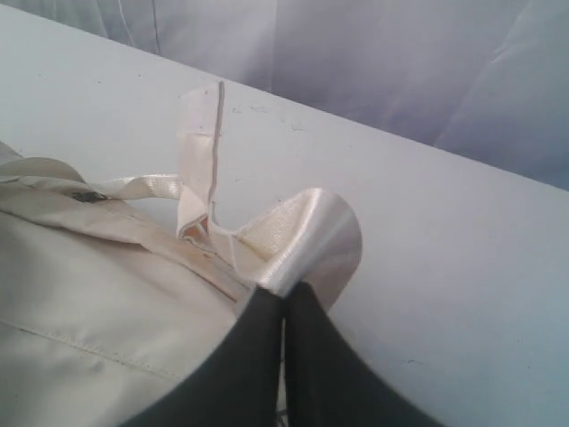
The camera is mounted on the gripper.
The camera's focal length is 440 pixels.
> Give an estimate of the distance between the handle at x=308, y=236 and pixel x=257, y=357.
about 1.8 inches
> Between pixel x=560, y=155 and pixel x=324, y=329, what's the distance?
about 22.3 inches
> Find the distance between pixel x=457, y=150 and the table at x=448, y=251.
about 7.1 inches
> In this picture, how far from the camera is the table at x=448, y=251?
about 18.0 inches
